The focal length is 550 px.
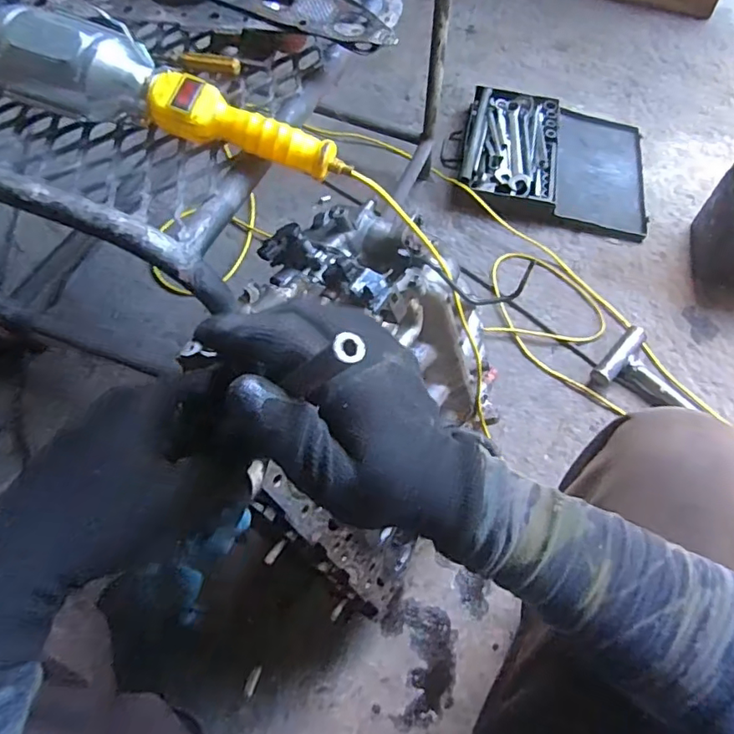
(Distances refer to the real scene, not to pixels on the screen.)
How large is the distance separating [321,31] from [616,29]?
1260mm

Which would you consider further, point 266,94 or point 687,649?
point 266,94

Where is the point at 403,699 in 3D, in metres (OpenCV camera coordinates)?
(0.054, 0.414, 0.750)

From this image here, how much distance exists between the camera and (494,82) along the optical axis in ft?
4.208

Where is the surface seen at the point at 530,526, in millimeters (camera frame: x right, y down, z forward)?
(89, 83, 296)

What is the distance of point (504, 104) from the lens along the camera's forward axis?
1.135m

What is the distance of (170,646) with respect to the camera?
75.3 centimetres

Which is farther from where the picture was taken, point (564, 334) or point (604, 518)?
point (564, 334)

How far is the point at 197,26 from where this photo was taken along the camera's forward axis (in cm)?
53.6

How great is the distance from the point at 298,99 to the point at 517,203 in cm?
65.6

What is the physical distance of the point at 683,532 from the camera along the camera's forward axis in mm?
367

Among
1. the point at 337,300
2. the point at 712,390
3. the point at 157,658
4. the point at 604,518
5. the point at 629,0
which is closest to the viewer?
the point at 604,518

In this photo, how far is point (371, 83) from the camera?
1.240 metres

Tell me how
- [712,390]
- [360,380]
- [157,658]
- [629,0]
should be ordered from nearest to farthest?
[360,380]
[157,658]
[712,390]
[629,0]

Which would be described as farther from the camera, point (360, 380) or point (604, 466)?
point (604, 466)

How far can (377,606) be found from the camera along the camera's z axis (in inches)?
27.67

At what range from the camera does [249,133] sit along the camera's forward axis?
1.544 feet

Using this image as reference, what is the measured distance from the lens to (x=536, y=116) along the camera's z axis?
112.8cm

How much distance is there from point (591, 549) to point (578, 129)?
3.735 feet

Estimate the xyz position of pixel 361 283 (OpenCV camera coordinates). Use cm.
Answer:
(-0.2, -7.7, 49.0)

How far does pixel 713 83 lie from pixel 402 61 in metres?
0.829

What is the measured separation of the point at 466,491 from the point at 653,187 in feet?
3.712

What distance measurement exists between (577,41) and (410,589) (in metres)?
1.378
